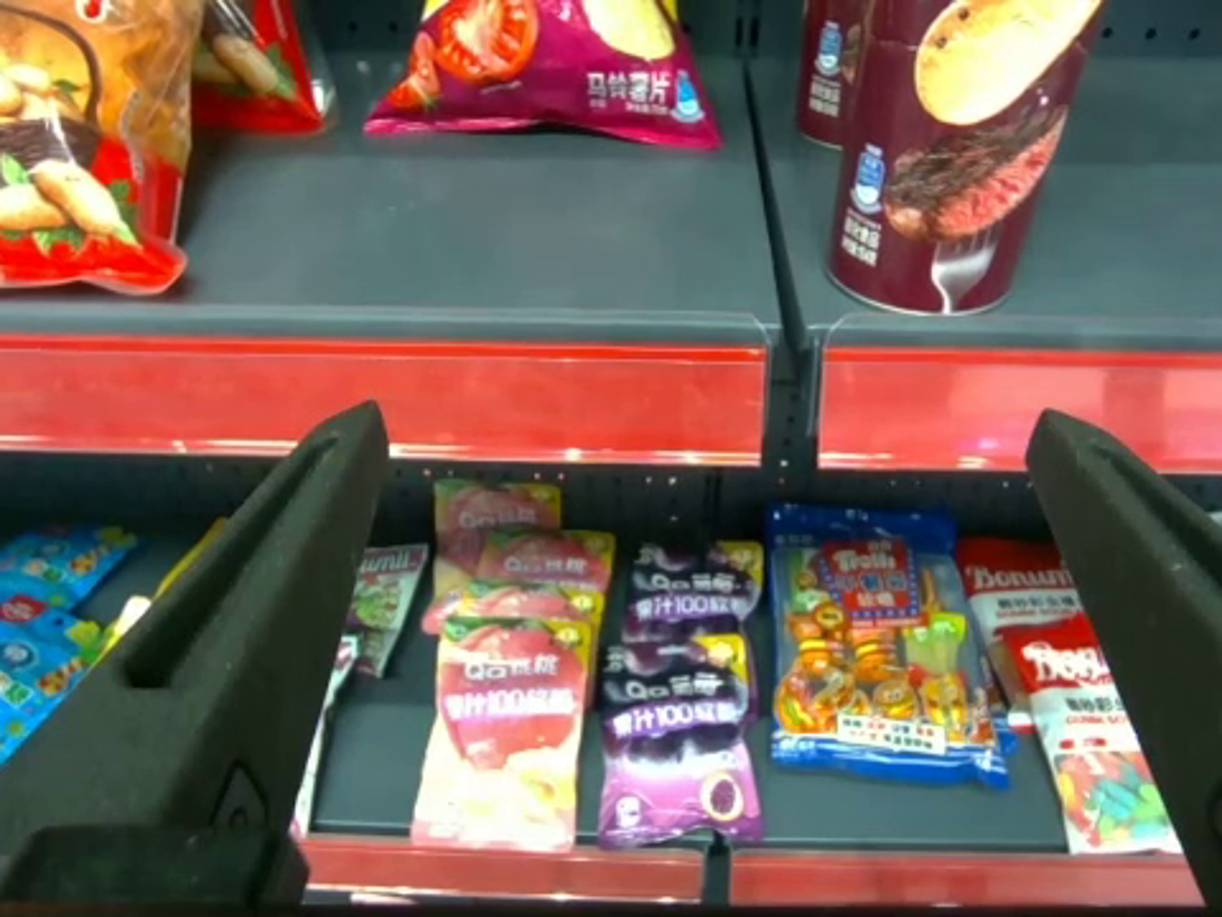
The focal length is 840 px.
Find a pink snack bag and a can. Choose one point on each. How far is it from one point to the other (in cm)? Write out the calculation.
Pink snack bag: pixel (518, 62), depth: about 36.8 cm
Can: pixel (971, 62), depth: about 23.2 cm
Gap across the image: about 16.2 cm
Depth gap = 36.8 - 23.2 = 13.6 cm
Total distance = sqrt(gap across the image^2 + depth gap^2) = sqrt(16.2^2 + 13.6^2) = 21.2 cm
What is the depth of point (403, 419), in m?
0.280
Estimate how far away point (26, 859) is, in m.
0.061
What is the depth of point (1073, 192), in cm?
35.5
